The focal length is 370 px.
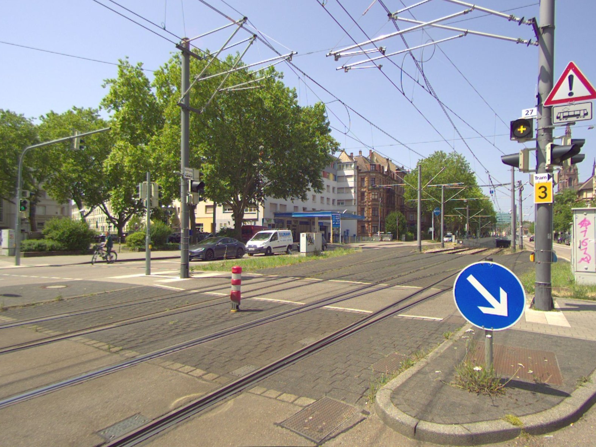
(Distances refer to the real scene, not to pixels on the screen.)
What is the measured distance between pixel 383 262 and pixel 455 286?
43.5 feet

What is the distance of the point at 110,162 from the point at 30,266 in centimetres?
3090

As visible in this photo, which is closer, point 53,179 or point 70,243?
point 70,243

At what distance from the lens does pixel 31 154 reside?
50.4 m

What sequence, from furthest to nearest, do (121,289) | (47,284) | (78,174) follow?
(78,174)
(47,284)
(121,289)

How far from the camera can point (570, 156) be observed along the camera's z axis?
700cm

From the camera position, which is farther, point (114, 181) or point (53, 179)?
point (53, 179)

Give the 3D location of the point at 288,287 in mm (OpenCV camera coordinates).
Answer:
(-238, 1580, 9359)

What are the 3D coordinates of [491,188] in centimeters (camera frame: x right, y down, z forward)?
(1965, -338, 3804)

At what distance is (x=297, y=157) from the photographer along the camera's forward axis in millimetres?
41188

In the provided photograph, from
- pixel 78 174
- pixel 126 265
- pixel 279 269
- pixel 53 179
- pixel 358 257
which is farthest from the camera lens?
pixel 53 179

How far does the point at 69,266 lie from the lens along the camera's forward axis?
1468 cm

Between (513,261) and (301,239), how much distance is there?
10903 mm

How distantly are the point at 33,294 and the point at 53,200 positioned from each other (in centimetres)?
7766

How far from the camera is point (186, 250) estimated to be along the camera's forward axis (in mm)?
21202

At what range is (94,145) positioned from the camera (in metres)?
47.3

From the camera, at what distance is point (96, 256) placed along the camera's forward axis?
2051 cm

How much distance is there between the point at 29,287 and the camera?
8.64m

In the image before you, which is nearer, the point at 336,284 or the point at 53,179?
the point at 336,284

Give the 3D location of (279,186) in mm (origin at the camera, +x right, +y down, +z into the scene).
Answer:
(-1978, -3770, 39420)

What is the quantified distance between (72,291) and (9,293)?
122 centimetres

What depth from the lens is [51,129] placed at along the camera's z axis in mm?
48078

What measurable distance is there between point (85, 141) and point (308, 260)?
4803 cm
